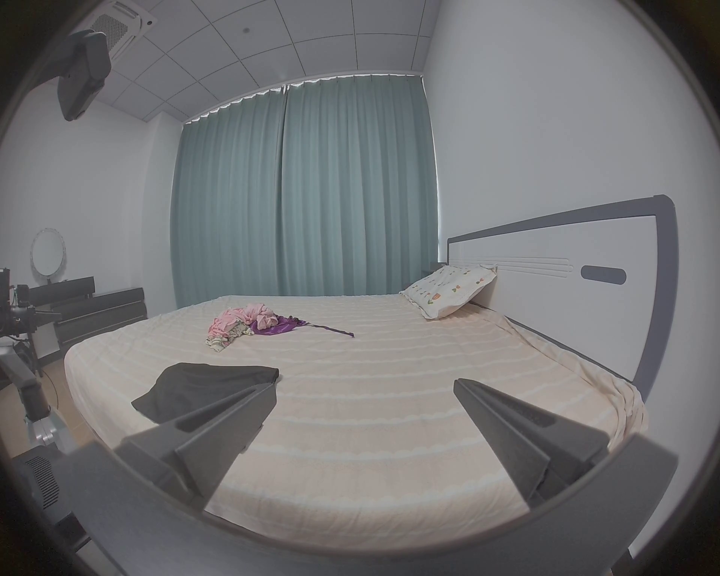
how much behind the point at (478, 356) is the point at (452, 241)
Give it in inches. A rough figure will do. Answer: 34 inches.
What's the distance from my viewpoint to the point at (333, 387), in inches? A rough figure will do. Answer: 17 inches.
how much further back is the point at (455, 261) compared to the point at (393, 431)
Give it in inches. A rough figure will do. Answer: 41 inches.
